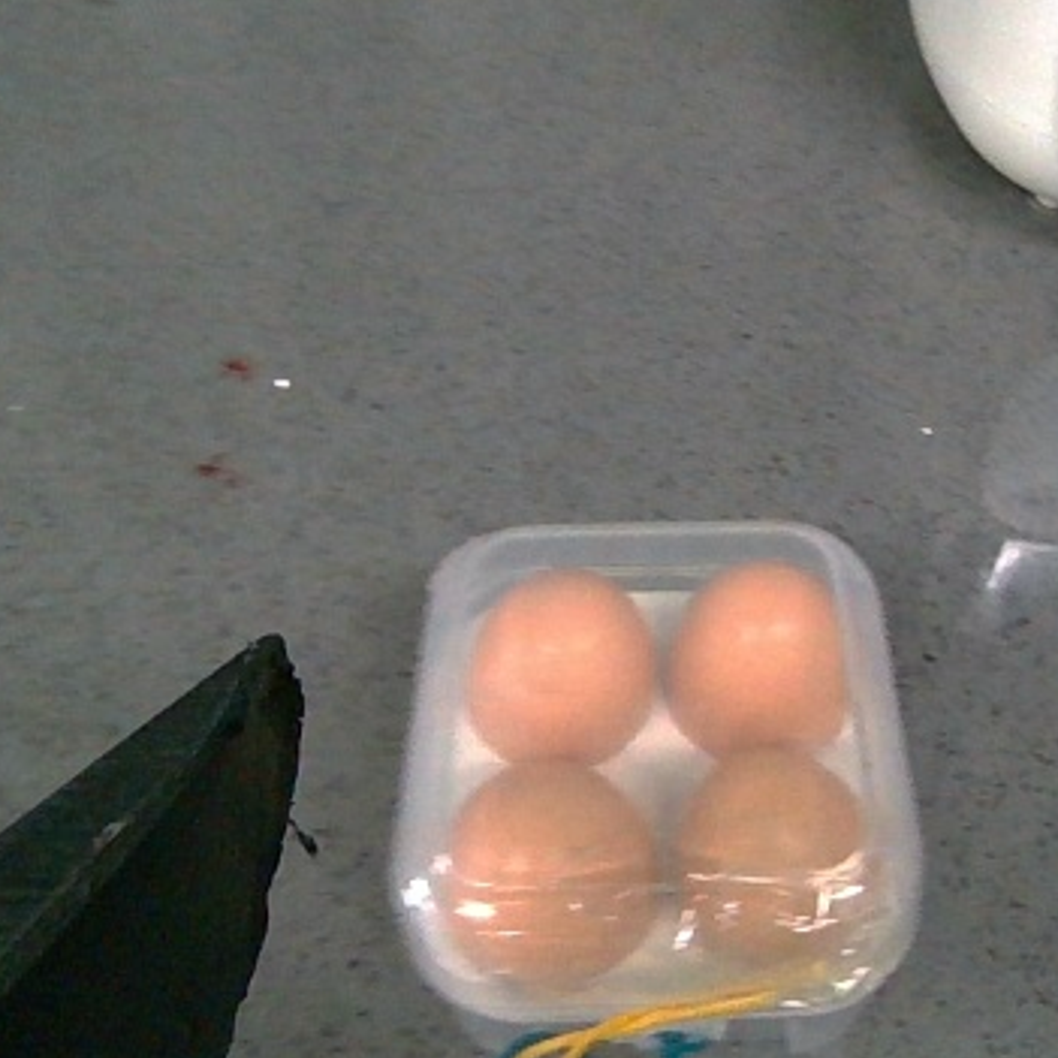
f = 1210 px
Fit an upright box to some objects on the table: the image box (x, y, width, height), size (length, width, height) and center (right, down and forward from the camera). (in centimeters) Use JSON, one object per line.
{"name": "clear plastic container", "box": [392, 521, 530, 528], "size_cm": [9.6, 9.1, 6.0], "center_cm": [2.7, 5.6, 25.4]}

